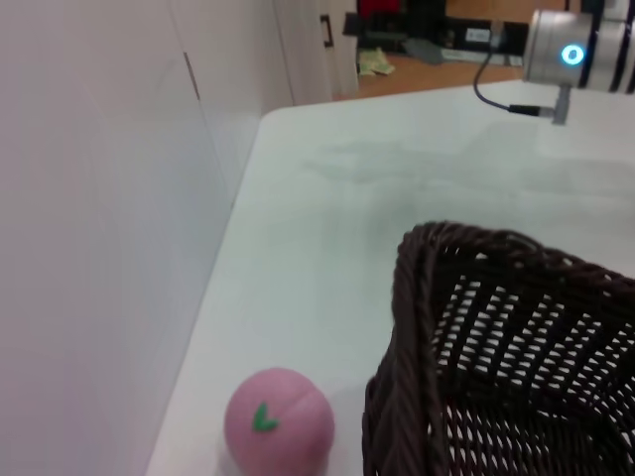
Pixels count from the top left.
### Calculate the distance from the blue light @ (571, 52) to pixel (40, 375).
36.9 centimeters

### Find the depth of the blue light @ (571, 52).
39.9 centimeters

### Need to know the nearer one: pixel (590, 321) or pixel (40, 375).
pixel (40, 375)

